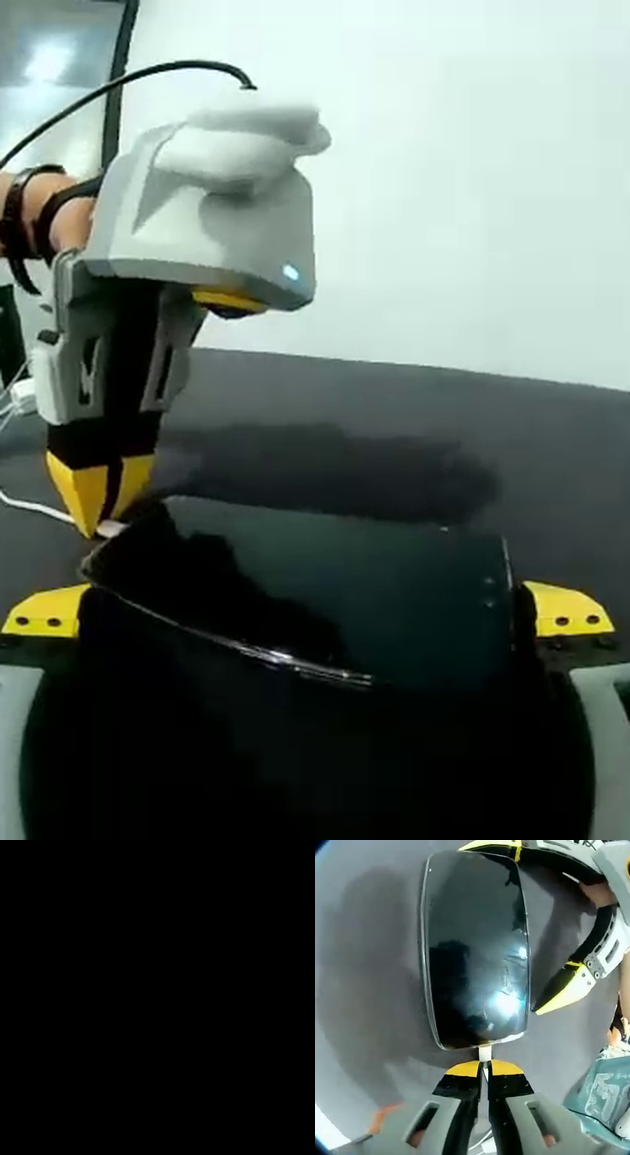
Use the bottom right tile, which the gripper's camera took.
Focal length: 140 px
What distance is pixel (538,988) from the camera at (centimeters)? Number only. 10.0
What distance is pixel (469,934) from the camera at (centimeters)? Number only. 7.6
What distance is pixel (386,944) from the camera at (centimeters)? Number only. 7.3
